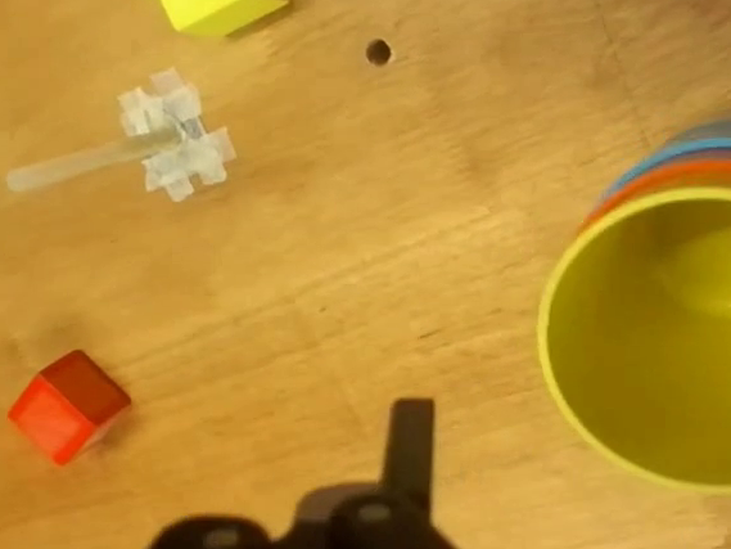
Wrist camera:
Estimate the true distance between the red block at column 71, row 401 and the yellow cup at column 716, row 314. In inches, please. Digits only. 11.5
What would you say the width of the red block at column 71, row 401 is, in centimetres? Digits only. 4.5
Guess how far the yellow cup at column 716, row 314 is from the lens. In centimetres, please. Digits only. 30.4
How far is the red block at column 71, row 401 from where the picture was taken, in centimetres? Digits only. 43.3
